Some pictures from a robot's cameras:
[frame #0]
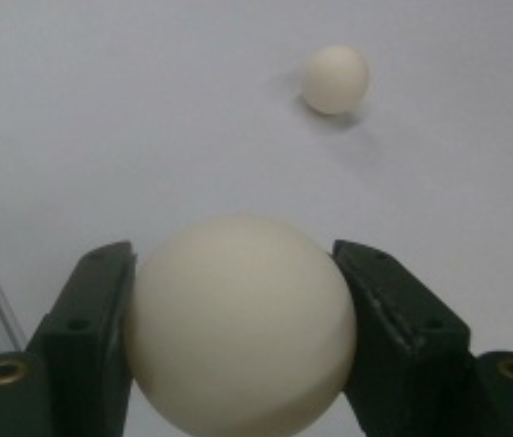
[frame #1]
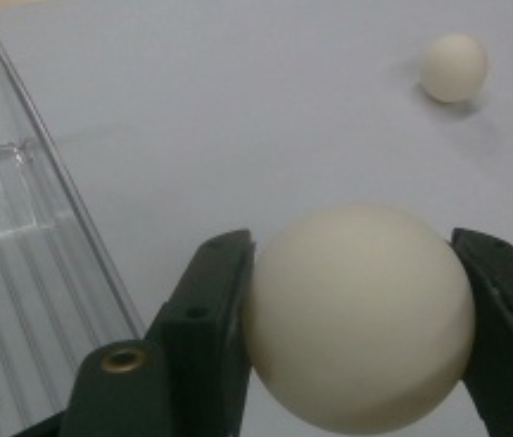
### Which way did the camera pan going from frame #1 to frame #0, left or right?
right

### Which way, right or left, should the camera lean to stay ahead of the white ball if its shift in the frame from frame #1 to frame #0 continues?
left

